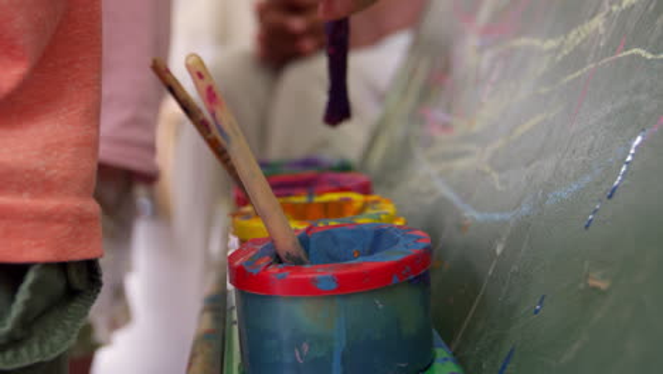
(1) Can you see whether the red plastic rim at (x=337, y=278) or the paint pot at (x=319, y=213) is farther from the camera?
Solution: The paint pot
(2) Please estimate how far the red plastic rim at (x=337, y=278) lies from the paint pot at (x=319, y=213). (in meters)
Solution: 0.149 meters
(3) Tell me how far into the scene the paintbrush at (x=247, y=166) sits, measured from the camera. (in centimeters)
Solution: 40.1 centimeters
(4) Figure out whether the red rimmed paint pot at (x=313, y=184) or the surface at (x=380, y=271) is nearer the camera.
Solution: The surface at (x=380, y=271)
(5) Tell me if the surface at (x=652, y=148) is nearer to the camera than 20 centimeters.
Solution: No
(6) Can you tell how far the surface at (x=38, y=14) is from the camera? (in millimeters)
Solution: 392 millimeters
